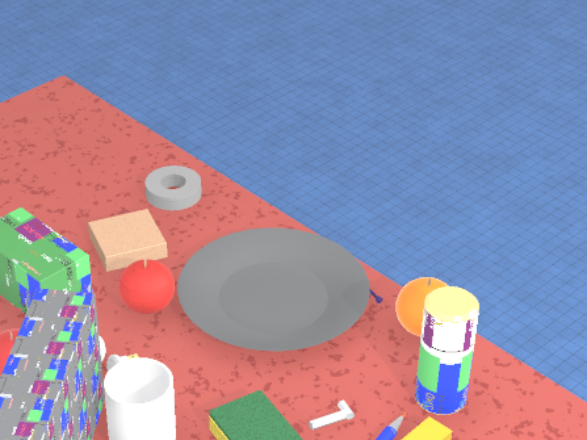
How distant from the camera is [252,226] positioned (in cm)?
162.4

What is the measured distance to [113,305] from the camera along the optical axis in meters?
1.502

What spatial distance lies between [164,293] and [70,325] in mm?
220

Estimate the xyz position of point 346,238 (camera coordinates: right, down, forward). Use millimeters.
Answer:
(114, 40, 2909)

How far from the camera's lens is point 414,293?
4.725ft

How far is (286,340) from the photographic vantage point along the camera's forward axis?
144.2cm

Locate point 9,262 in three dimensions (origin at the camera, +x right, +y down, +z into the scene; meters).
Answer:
(-0.311, 0.046, 1.455)

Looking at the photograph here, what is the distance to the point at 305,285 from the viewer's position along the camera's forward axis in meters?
1.530

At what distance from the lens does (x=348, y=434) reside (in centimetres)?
135.1

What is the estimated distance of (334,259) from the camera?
5.097 ft

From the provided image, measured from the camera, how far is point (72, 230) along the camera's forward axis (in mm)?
1611

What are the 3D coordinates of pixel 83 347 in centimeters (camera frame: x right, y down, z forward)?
(-20.0, 12.1, 126.4)

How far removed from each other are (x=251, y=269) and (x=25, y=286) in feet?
0.864

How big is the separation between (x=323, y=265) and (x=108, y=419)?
356 millimetres

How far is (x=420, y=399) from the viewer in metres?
1.374
